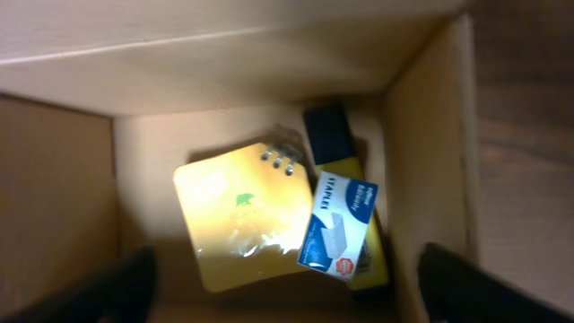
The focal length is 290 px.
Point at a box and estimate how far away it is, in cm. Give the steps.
Position in the image: (345, 196)
Edge pixels: (325, 273), (350, 179)
Size in the image = √((350 - 325)² + (273 - 179)²) = 97 px
Real size ≈ 5.0 cm
Depth = focal length · real size / size in the image = 290 · 5.0 / 97 = 14.9 cm
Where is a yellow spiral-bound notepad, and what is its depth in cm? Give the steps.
Position in the image: (244, 189)
Edge pixels: (233, 150), (266, 277)
Size in the image = √((266 - 233)² + (277 - 150)²) = 131 px
Real size ≈ 7.9 cm
Depth = focal length · real size / size in the image = 290 · 7.9 / 131 = 17.5 cm
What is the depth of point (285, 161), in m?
0.172
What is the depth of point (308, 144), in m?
0.182
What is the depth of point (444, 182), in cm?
9.6
